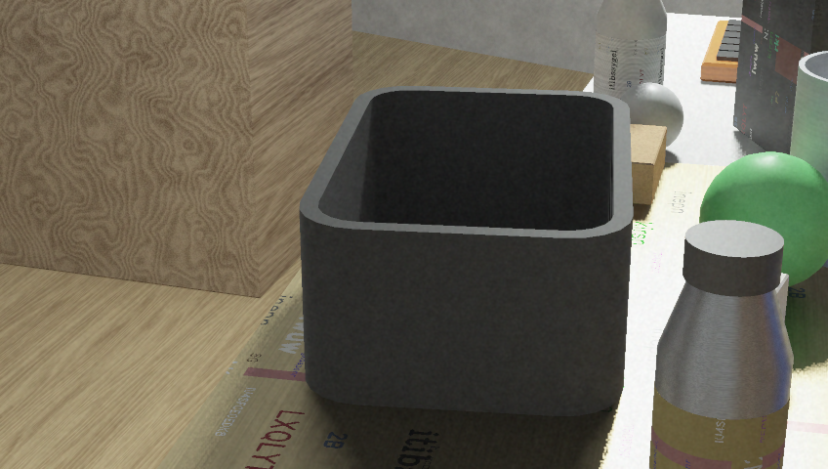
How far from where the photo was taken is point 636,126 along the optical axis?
889mm

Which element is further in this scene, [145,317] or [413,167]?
[145,317]

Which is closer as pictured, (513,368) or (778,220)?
(513,368)

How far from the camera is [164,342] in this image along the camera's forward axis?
2796 millimetres

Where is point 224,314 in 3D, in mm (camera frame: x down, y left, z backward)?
(155, 371, -2910)

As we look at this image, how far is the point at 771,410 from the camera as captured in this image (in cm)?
46.2

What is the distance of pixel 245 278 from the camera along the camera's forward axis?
9.731 ft

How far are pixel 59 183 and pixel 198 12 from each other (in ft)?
1.65

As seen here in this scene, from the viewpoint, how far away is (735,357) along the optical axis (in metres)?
0.45

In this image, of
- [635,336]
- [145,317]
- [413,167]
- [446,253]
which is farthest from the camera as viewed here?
[145,317]

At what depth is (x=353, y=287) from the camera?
0.60 m

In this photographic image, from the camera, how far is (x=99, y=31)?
9.392 ft

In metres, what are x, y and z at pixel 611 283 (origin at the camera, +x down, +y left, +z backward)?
(0.020, -0.080, -0.600)

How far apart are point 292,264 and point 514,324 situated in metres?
2.53

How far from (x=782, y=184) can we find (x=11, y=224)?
8.534ft

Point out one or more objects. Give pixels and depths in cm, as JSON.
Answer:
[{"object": "bin", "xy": [471, 283], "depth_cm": 59.8}]

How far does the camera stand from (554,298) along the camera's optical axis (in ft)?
1.96

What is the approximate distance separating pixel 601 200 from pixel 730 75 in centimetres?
33.1
